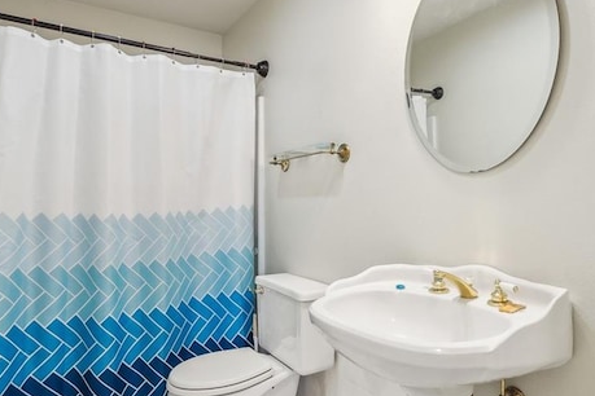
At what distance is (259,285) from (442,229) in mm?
1066

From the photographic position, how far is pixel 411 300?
46.4 inches

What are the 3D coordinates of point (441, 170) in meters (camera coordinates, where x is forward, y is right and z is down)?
(1.25, 0.47, -0.09)

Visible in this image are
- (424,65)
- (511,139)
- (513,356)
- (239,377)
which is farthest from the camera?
(239,377)

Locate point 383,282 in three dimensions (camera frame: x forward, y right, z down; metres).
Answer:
(1.31, 0.29, 0.28)

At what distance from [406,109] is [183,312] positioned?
59.4 inches

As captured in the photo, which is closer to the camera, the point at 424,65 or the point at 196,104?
the point at 424,65

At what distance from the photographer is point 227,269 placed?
2186 mm

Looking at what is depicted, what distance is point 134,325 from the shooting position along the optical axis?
199 centimetres

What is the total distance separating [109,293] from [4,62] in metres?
1.09

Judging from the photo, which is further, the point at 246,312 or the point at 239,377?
the point at 246,312

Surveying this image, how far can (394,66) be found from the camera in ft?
4.67

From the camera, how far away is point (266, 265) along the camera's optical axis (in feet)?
7.70

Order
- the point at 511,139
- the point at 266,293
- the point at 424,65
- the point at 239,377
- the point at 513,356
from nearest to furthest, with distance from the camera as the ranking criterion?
the point at 513,356 < the point at 511,139 < the point at 424,65 < the point at 239,377 < the point at 266,293

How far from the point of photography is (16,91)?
5.90 feet

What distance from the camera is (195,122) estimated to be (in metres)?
2.16

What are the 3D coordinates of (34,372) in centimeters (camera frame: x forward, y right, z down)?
(181, -110, 74)

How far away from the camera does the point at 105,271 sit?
6.37 ft

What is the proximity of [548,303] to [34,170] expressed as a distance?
200 cm

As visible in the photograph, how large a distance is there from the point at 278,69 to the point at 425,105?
3.76 ft

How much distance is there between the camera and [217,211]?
7.15 ft

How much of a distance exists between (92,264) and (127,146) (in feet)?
1.88

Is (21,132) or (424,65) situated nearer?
(424,65)
